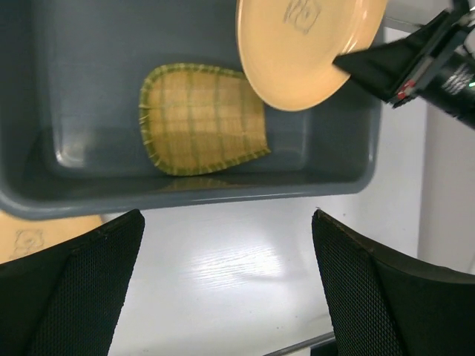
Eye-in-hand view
### Is the pixel column number of the dark grey plastic bin at (78,57) higher than that of the image's centre column? Return JSON.
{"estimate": "no"}

### If air were blown at the dark grey plastic bin at (78,57) from the photo's middle outward, which way would the dark grey plastic bin at (78,57) be pushed, left or right? Return JSON.
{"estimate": "left"}

